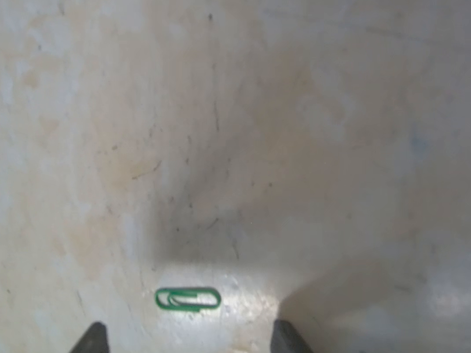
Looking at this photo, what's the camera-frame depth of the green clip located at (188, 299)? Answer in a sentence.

The distance from the camera to the green clip located at (188, 299) is 10.7 cm.

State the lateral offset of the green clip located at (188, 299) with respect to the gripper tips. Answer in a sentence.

The left/right displacement of the green clip located at (188, 299) relative to the tool tip is 0.2 cm left.

